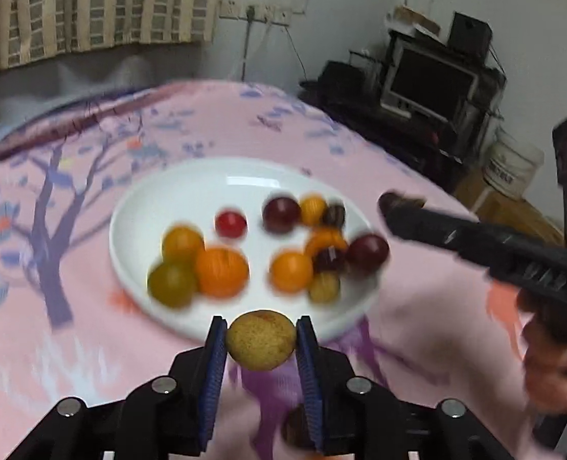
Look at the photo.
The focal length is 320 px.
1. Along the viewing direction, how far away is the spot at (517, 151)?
Roughly 103.3 cm.
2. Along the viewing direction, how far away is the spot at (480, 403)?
Roughly 21.1 cm.
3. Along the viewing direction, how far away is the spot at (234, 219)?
Roughly 29.5 cm.
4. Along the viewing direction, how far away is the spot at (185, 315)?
Roughly 22.3 cm.
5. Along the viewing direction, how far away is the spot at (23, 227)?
Roughly 25.7 cm.
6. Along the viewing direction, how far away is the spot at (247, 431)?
Roughly 17.4 cm.
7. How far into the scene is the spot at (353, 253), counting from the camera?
It's roughly 26.1 cm from the lens.
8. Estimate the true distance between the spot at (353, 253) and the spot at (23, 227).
It comes to 34.2 cm.
